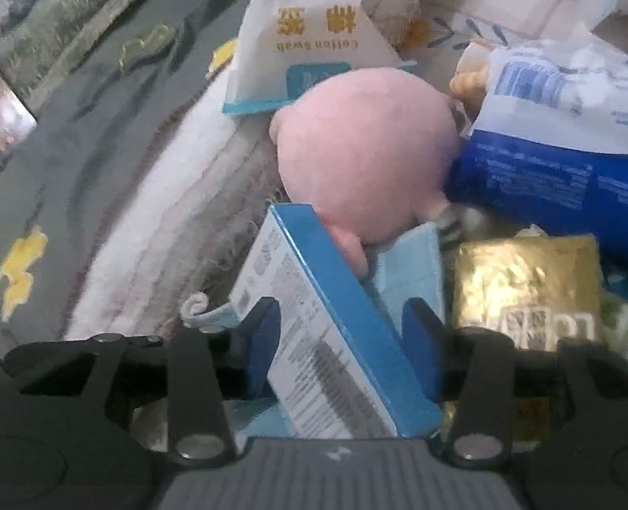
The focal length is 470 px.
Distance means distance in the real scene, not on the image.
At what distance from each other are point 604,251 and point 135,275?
223 mm

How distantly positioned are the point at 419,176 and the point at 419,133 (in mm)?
20

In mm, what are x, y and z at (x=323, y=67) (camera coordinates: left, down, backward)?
(-4, -101, -241)

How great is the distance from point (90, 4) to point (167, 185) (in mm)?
447

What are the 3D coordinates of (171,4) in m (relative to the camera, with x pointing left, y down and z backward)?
(0.172, -0.288, -0.474)

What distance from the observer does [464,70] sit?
246 millimetres

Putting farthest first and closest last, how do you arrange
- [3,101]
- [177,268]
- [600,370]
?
1. [3,101]
2. [177,268]
3. [600,370]

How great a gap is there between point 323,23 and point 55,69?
1.413 feet

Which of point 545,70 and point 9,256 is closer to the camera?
point 545,70

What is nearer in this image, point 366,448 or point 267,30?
point 366,448

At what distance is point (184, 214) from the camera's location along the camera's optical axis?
0.754 feet

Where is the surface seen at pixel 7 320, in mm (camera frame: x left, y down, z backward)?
(242, 57, -312)

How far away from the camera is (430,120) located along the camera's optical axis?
8.39 inches

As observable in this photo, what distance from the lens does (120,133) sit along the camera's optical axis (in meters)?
0.355

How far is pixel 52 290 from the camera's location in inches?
11.54

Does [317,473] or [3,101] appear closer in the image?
[317,473]

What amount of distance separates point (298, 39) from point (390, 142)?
87 mm

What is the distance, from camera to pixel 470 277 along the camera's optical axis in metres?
0.171

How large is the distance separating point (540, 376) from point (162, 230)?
0.631ft

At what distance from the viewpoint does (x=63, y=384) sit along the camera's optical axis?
76mm

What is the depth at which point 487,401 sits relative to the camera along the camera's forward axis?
0.069 m

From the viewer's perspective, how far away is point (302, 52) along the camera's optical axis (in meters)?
0.239

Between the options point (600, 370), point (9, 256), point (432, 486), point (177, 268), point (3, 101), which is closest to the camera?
point (432, 486)
